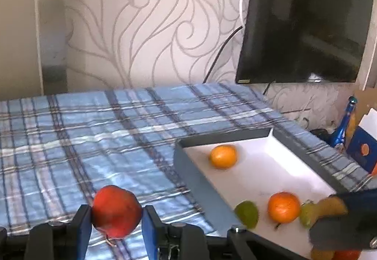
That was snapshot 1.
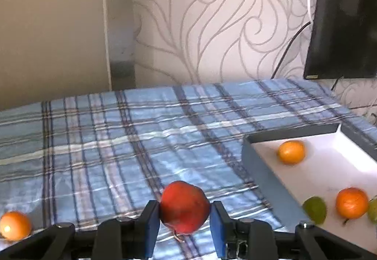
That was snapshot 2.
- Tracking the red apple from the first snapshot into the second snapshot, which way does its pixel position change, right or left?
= right
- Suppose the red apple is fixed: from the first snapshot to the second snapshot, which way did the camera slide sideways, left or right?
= left
